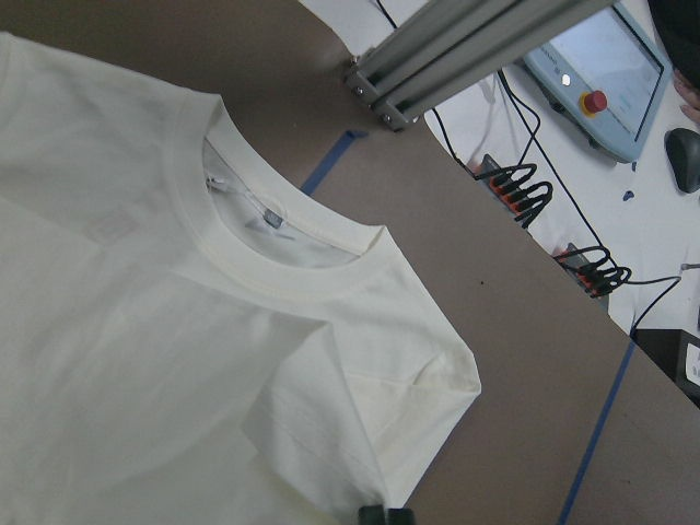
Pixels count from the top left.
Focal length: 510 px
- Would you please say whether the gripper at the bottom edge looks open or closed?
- The gripper looks closed, or very nearly so, with its dark tips close together at the fabric.
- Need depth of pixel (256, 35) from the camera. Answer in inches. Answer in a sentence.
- The camera sees pixel (256, 35) at a depth of 16.2 inches.
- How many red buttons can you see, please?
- One red button.
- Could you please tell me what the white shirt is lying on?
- The white shirt is lying on a brown surface.
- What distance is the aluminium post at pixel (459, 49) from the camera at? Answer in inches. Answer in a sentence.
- The camera is separated from the aluminium post at pixel (459, 49) by 13.8 inches.
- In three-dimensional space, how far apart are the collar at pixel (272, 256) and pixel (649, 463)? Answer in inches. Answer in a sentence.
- The distance of the collar at pixel (272, 256) from pixel (649, 463) is about 18.7 inches.
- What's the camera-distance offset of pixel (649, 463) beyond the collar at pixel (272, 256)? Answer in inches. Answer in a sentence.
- Pixel (649, 463) sits deeper in the scene than the collar at pixel (272, 256), by 6.4 inches.
